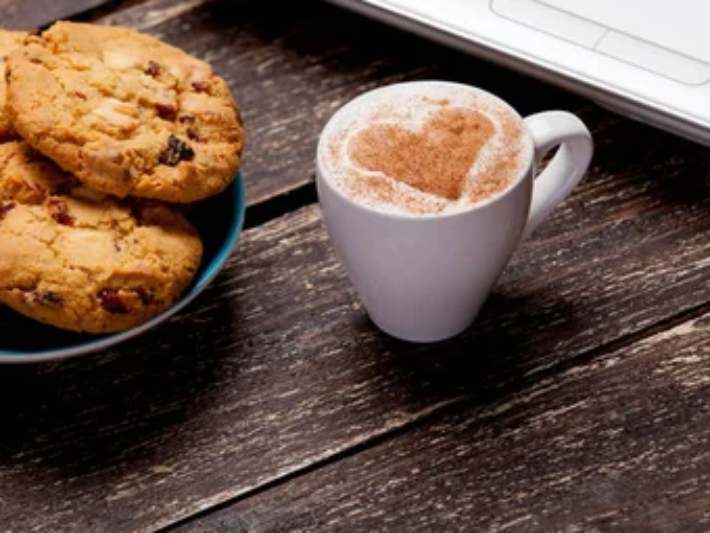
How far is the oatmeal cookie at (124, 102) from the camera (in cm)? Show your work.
Endpoints: (7, 112), (239, 112)
Real size ≈ 6.8 cm
Size in the image = 239 - 7 = 232 px
Focal length ≈ 3180 px
Distance from the camera = focal length * real size / size in the image = 3180 * 6.8 / 232 = 93.2 cm
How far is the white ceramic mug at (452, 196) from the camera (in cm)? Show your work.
Endpoints: (314, 158), (592, 158)
Real size ≈ 8.1 cm
Size in the image = 592 - 314 = 278 px
Distance from the camera = focal length * real size / size in the image = 3180 * 8.1 / 278 = 92.7 cm
